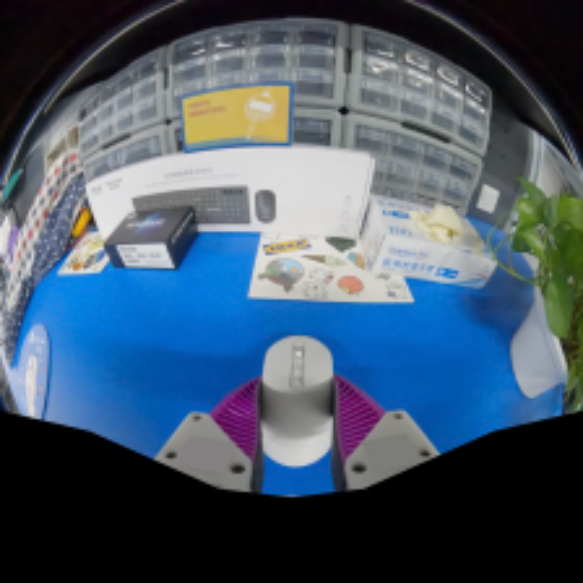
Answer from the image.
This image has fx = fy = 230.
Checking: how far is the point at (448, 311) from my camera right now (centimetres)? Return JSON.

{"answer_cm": 25.6}

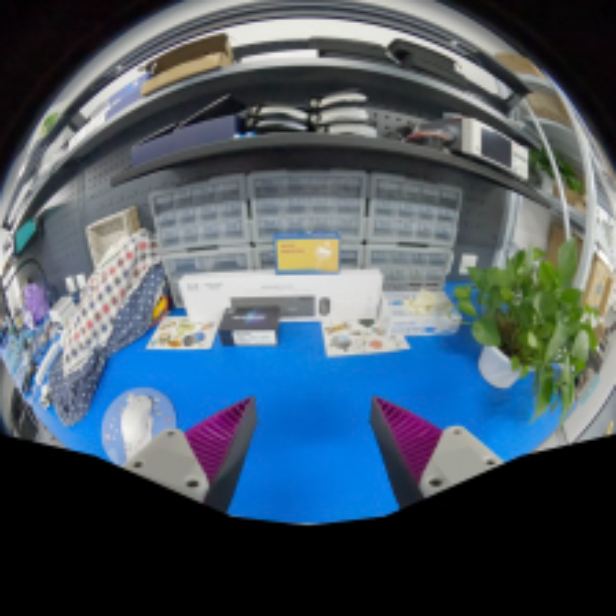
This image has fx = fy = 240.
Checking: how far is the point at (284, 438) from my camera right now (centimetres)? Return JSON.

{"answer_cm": 37.2}

